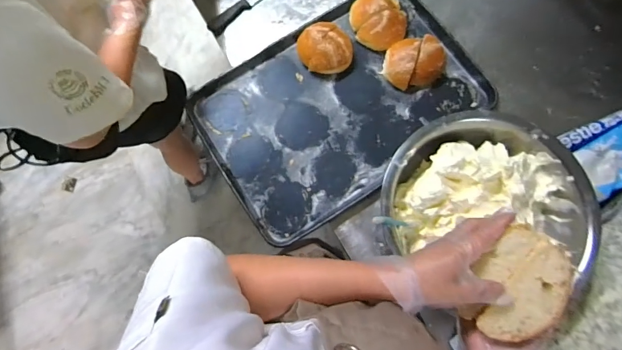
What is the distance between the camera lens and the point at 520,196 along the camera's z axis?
67.1 centimetres

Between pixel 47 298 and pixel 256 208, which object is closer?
pixel 256 208

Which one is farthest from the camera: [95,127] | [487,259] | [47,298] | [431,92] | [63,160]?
[47,298]

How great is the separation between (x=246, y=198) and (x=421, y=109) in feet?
1.454

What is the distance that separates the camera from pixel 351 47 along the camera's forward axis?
0.817 metres

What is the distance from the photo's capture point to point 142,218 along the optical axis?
63.85 inches

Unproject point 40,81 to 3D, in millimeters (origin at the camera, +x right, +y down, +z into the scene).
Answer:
(-327, -113, 426)

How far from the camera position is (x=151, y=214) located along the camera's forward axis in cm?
162.8

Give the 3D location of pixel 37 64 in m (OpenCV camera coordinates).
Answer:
(-0.320, -0.129, 0.411)

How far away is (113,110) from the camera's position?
19.66 inches

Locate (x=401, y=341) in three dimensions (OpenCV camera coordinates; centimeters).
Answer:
(7.3, 13.5, 29.6)

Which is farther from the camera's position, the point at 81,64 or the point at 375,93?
the point at 375,93

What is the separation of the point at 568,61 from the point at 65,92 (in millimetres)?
996

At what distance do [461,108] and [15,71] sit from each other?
31.77 inches

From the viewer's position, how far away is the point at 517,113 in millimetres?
842

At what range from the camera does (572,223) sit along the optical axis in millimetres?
685

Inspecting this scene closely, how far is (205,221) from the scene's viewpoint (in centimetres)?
157.8

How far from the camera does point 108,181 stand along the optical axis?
1.647 metres

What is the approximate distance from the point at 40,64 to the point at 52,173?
5.059ft

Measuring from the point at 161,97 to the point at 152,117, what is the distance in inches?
4.37

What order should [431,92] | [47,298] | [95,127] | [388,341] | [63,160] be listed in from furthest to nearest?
[47,298], [431,92], [63,160], [95,127], [388,341]

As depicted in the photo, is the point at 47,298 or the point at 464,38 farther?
the point at 47,298

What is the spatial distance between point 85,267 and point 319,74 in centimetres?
142.4
